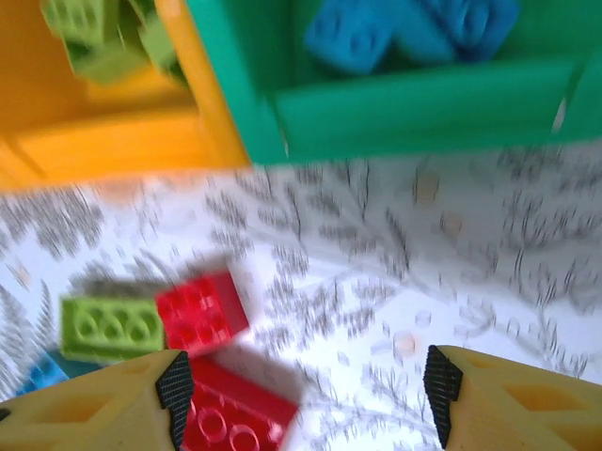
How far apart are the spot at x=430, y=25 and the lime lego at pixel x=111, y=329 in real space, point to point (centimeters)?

20.0 cm.

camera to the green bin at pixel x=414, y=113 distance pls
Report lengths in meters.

0.121 m.

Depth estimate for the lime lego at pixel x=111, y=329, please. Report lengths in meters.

0.190 m.

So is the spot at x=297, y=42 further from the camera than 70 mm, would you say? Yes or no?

Yes.

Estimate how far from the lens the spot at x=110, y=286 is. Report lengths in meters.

0.201 m.

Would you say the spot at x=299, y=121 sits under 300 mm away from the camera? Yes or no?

Yes.

